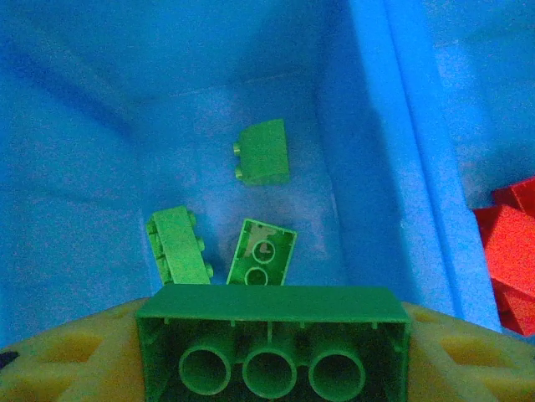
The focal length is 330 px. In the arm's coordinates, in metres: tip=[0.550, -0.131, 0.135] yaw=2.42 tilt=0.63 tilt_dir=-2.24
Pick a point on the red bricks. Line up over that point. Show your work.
Red bricks: at (509, 251)
Going straight down, the gripper lands at: (271, 320)
Offset right in the picture ~ 0.100 m
Offset up in the picture ~ 0.019 m
Picture right, in the arm's axes = (cos(yaw), sin(yaw)) = (cos(2.42), sin(2.42)) = (-0.751, 0.661)
Picture up, in the arm's axes = (-sin(yaw), cos(yaw)) = (-0.661, -0.751)
Move = offset right * picture right + offset up * picture up = 0.100 * (-0.751, 0.661) + 0.019 * (-0.661, -0.751) = (-0.088, 0.052) m
Goal = tip + move = (0.550, -0.131) + (-0.088, 0.052) = (0.462, -0.079) m
Distance to move = sqrt((-0.088)**2 + 0.052**2) = 0.102 m
Lined up to begin with (within 0.02 m)? 0.102 >= 0.02, so no
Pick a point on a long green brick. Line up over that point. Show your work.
Long green brick: at (272, 343)
Going straight down, the gripper lands at: (271, 320)
Offset right in the picture ~ 0.001 m
Offset up in the picture ~ -0.002 m
Picture right, in the arm's axes = (cos(yaw), sin(yaw)) = (cos(2.42), sin(2.42)) = (-0.751, 0.661)
Picture up, in the arm's axes = (-sin(yaw), cos(yaw)) = (-0.661, -0.751)
Move = offset right * picture right + offset up * picture up = 0.001 * (-0.751, 0.661) + (-0.002) * (-0.661, -0.751) = (0.001, 0.002) m
Goal = tip + move = (0.550, -0.131) + (0.001, 0.002) = (0.551, -0.129) m
Distance to move = sqrt(0.001**2 + 0.002**2) = 0.002 m
Lined up to begin with (within 0.02 m)? 0.002 < 0.02, so yes
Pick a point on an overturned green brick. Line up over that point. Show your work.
Overturned green brick: at (261, 252)
Going straight down, the gripper lands at: (271, 320)
Offset right in the picture ~ -0.011 m
Offset up in the picture ~ 0.020 m
Picture right, in the arm's axes = (cos(yaw), sin(yaw)) = (cos(2.42), sin(2.42)) = (-0.751, 0.661)
Picture up, in the arm's axes = (-sin(yaw), cos(yaw)) = (-0.661, -0.751)
Move = offset right * picture right + offset up * picture up = -0.011 * (-0.751, 0.661) + 0.020 * (-0.661, -0.751) = (-0.005, -0.022) m
Goal = tip + move = (0.550, -0.131) + (-0.005, -0.022) = (0.545, -0.153) m
Distance to move = sqrt((-0.005)**2 + (-0.022)**2) = 0.023 m
Lined up to begin with (within 0.02 m)? 0.023 >= 0.02, so no
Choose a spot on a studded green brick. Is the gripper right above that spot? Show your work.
Studded green brick: at (177, 244)
Going straight down, the gripper lands at: (271, 320)
Offset right in the picture ~ -0.055 m
Offset up in the picture ~ 0.023 m
Picture right, in the arm's axes = (cos(yaw), sin(yaw)) = (cos(2.42), sin(2.42)) = (-0.751, 0.661)
Picture up, in the arm's axes = (-sin(yaw), cos(yaw)) = (-0.661, -0.751)
Move = offset right * picture right + offset up * picture up = -0.055 * (-0.751, 0.661) + 0.023 * (-0.661, -0.751) = (0.026, -0.054) m
Goal = tip + move = (0.550, -0.131) + (0.026, -0.054) = (0.576, -0.185) m
Distance to move = sqrt(0.026**2 + (-0.054)**2) = 0.060 m
Lined up (within 0.02 m)? 0.060 >= 0.02, so no
